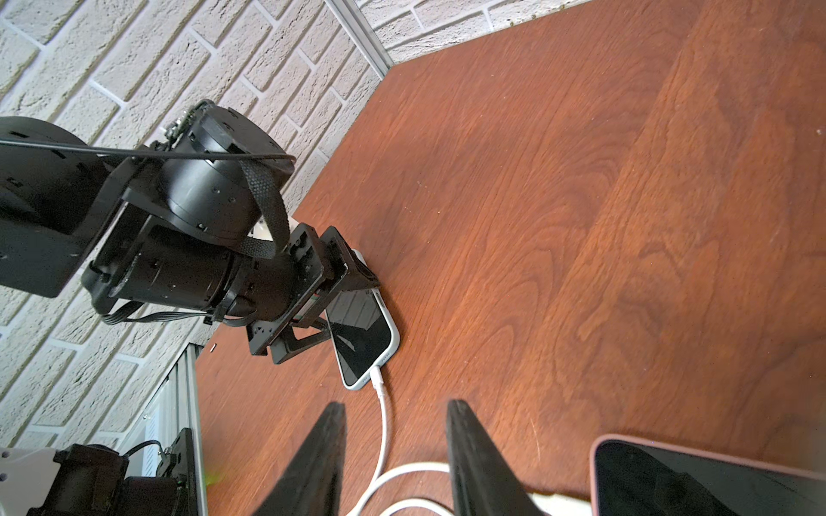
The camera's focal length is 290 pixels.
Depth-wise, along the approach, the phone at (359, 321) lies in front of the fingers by 181 millimeters.
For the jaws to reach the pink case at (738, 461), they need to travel 150 millimeters to the right, 46 millimeters down and 15 millimeters forward.
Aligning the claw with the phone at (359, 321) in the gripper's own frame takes 43 millimeters to the left and 108 millimeters down.
